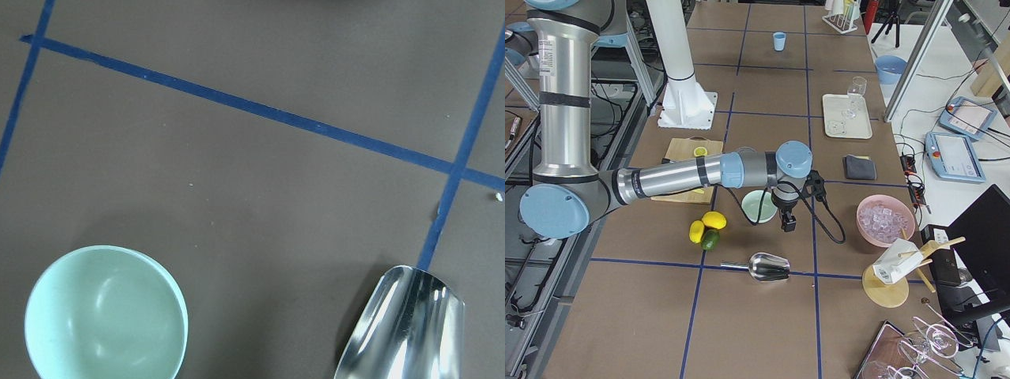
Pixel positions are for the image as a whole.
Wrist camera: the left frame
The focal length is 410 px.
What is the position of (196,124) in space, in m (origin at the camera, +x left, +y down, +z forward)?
(0.051, -0.059, 0.374)

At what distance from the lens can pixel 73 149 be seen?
0.39 m

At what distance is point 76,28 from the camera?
388 mm

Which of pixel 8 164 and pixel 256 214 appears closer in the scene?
pixel 256 214

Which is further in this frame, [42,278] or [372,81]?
[372,81]

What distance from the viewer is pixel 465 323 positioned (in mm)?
346

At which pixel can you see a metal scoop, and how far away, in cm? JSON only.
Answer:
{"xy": [403, 346], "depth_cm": 33.0}

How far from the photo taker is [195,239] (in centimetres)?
37.3

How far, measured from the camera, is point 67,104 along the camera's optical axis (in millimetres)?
388

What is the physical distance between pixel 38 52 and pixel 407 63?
1.108 feet

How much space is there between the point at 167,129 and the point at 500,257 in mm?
308

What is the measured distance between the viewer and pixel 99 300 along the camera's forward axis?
0.37 m

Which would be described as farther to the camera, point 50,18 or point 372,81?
point 50,18

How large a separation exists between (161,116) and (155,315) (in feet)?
0.59

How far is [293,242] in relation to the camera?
1.190ft

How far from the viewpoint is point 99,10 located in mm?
386

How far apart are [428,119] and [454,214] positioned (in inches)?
3.29

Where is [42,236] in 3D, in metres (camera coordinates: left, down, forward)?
(0.198, 0.045, 0.389)
